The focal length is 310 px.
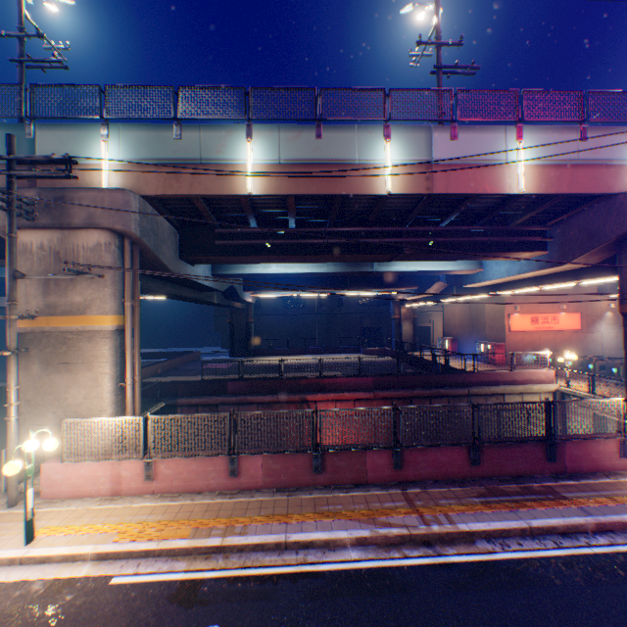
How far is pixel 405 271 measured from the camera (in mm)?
20891

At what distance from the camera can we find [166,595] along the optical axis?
227 inches

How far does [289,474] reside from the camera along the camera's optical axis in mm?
8953

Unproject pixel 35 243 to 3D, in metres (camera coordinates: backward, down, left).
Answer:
(-10.13, -2.26, 8.98)

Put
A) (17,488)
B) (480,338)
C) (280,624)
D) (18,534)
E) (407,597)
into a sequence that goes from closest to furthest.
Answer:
(280,624)
(407,597)
(18,534)
(17,488)
(480,338)

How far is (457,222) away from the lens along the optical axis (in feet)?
49.8

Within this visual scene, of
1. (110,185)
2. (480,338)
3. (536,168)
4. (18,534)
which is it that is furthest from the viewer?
(480,338)

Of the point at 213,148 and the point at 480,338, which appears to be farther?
the point at 480,338

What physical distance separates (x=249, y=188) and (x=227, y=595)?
36.1 feet

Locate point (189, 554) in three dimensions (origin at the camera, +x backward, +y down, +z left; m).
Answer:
(-6.73, 5.16, 2.66)

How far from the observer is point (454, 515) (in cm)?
754

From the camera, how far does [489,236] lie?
1523cm

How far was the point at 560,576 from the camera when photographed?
5969mm

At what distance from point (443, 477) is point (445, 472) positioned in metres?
0.15

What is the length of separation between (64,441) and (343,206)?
12167mm

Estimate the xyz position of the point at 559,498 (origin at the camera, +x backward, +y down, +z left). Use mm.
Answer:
(-8148, 4800, -6404)

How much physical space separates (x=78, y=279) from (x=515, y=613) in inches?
532

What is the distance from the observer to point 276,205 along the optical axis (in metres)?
12.9

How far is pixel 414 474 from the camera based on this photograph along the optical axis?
9.12 meters

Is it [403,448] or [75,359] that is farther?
[75,359]

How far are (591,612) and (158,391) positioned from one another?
62.7ft

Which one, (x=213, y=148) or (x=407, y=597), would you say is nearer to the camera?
(x=407, y=597)

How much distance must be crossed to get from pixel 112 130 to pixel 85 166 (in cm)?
155
